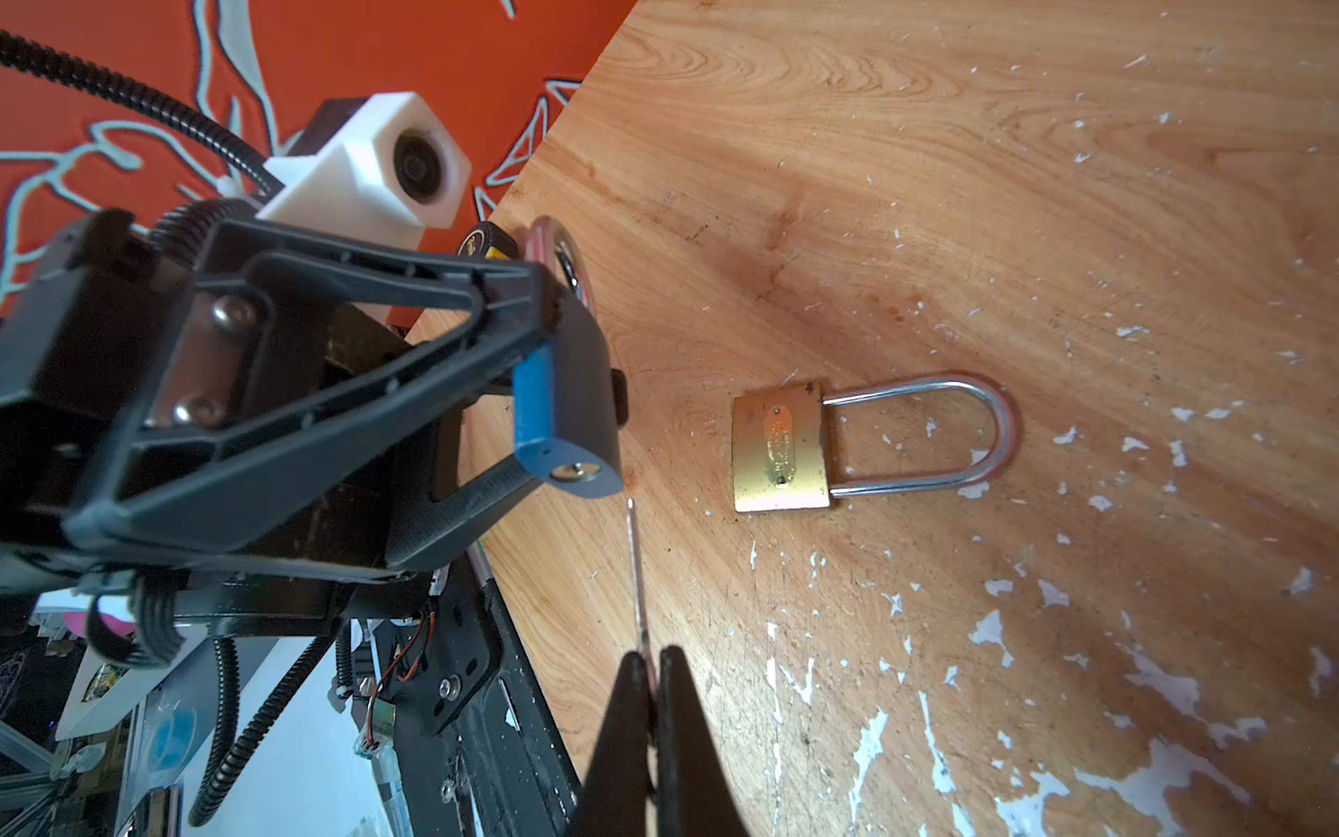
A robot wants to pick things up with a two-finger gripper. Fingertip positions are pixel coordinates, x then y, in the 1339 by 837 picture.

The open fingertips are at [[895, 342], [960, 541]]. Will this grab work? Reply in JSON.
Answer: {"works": true}

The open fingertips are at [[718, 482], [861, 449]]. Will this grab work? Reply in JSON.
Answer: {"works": true}

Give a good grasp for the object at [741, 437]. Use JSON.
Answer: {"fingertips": [[849, 372], [866, 524]]}

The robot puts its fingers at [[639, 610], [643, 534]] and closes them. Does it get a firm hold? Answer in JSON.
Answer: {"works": false, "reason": "too_narrow"}

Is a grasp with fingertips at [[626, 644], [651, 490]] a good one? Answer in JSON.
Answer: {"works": false, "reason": "blocked"}

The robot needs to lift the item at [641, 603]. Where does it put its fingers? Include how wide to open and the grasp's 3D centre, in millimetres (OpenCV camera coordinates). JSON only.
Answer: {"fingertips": [[630, 506], [658, 656]], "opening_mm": 75, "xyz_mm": [-6, 86, 253]}

